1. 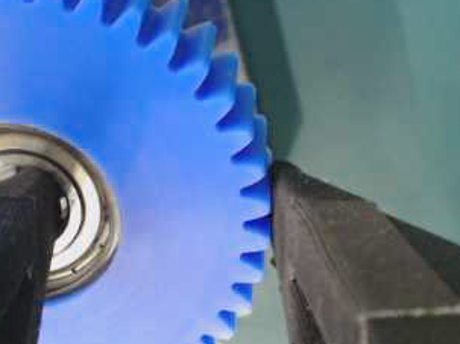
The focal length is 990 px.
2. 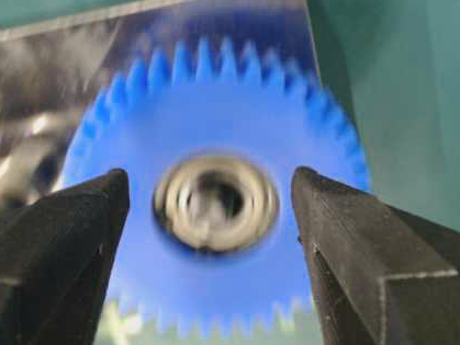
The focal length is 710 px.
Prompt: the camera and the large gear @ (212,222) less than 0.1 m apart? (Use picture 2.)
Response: no

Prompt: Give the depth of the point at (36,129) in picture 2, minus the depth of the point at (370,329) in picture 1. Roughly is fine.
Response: 0.14 m

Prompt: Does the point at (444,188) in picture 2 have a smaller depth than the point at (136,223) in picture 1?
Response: no

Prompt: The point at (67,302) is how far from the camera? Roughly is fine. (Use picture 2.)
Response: around 0.13 m

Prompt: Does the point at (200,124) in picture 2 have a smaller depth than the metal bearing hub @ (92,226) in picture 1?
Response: no

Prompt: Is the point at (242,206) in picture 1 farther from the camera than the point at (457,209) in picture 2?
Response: no

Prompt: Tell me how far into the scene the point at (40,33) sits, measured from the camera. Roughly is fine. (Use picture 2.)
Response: around 0.23 m

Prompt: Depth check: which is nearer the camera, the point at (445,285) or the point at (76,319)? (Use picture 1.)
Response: the point at (445,285)

